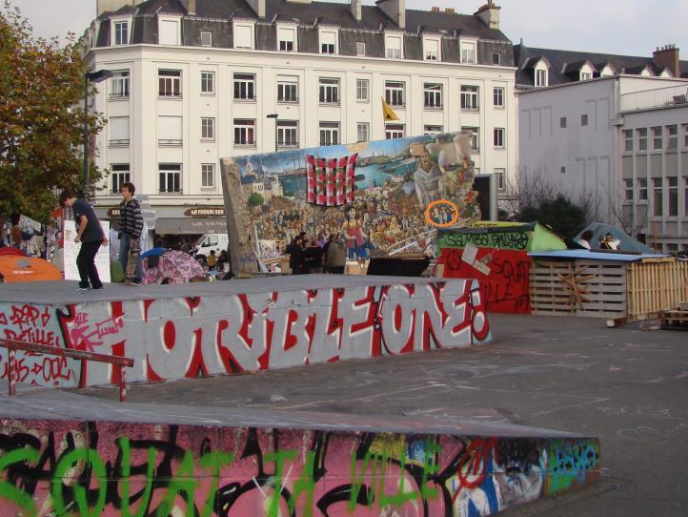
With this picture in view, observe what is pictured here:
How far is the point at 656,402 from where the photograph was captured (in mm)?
10793

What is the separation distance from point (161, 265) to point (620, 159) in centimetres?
4824

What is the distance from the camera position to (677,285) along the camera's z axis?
21.0 meters

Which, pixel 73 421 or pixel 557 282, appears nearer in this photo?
pixel 73 421

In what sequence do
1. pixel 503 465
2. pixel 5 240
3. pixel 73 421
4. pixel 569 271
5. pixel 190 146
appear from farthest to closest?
pixel 190 146, pixel 5 240, pixel 569 271, pixel 503 465, pixel 73 421

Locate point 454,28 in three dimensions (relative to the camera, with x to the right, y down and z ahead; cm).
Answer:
(786, -1642, 6542)

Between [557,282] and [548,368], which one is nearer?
[548,368]

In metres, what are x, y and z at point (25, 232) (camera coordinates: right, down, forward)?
(-10.80, -0.89, 31.12)

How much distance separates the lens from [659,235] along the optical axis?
60.2 metres

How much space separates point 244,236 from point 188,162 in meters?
22.8

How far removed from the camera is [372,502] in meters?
5.73

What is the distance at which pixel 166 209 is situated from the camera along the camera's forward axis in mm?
56722

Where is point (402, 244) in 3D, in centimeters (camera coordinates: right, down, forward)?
(202, -48, 3201)

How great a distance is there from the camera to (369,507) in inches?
225

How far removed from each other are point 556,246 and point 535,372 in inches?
376

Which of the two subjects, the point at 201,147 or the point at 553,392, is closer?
the point at 553,392

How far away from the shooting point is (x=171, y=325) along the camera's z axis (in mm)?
11765

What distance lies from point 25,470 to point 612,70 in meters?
81.0

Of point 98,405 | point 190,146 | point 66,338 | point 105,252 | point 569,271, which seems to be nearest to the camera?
point 98,405

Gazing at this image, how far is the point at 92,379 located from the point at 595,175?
195 feet

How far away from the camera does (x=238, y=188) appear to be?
119 ft

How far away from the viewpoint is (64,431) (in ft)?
13.8

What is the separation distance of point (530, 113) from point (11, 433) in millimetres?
70216
